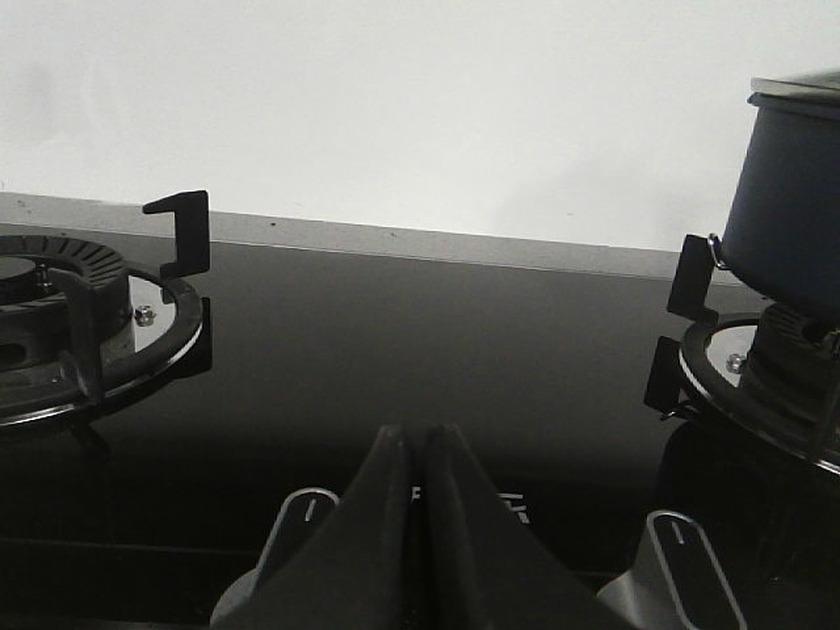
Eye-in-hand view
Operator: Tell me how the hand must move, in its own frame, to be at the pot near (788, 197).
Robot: 16.0 cm to the right; 1.1 cm up; 17.5 cm forward
